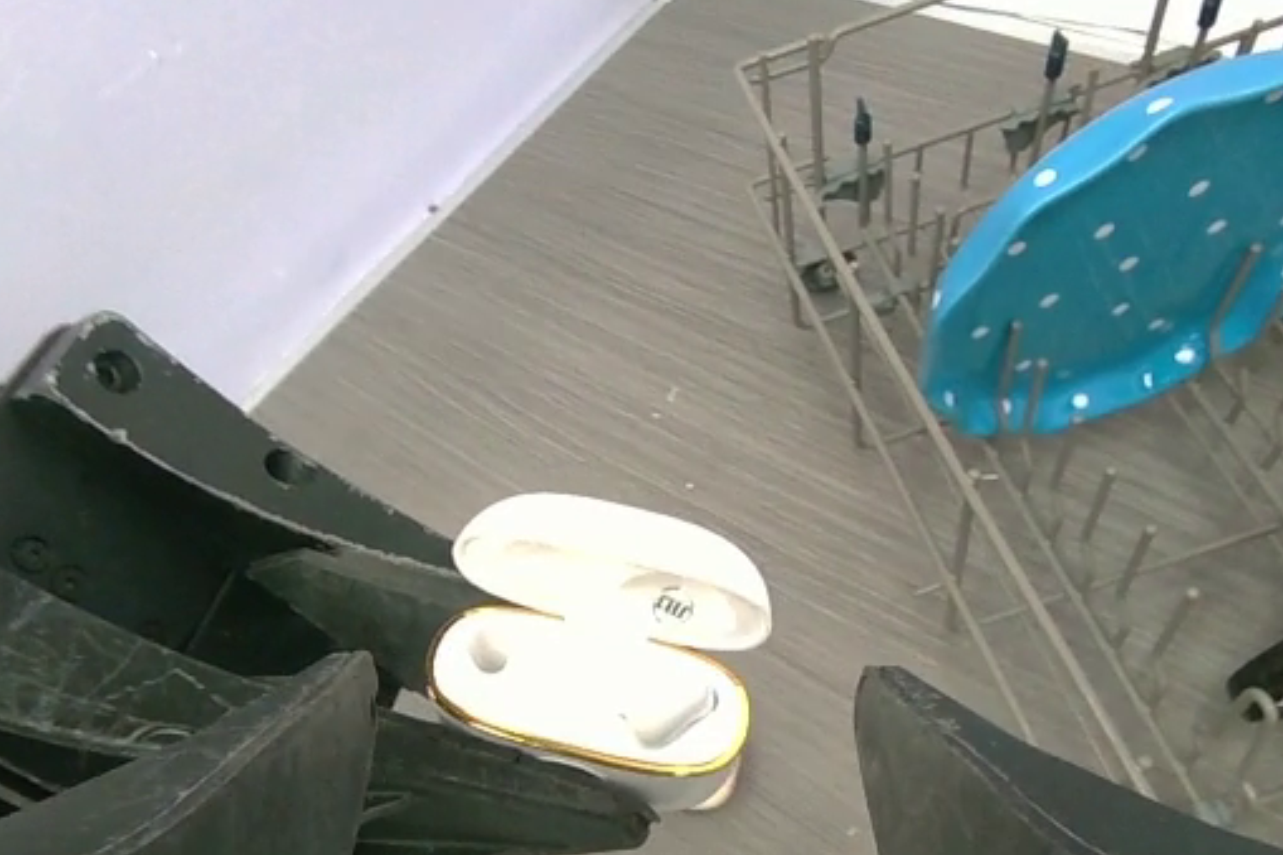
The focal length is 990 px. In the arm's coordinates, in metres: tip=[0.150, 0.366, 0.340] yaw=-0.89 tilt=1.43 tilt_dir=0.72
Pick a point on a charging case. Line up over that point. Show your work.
Charging case: at (588, 674)
Going straight down, the gripper lands at: (616, 703)
Offset right in the image ≈ -0.004 m
Offset up in the image ≈ 0.005 m
Image right, in the arm's axes = (cos(yaw), sin(yaw)) = (cos(-0.89), sin(-0.89)) = (0.629, -0.777)
Image up, in the arm's axes = (-sin(yaw), cos(yaw)) = (0.777, 0.629)
Move = offset right × image right + offset up × image up = -0.004 × (0.629, -0.777) + 0.005 × (0.777, 0.629) = (0.001, 0.006) m
New position = tip + move = (0.150, 0.366) + (0.001, 0.006) = (0.151, 0.372) m
Length of the move = √(0.001² + 0.006²) = 0.006 m
Lined up before moving (within 0.02 m)? 0.006 < 0.02, so yes
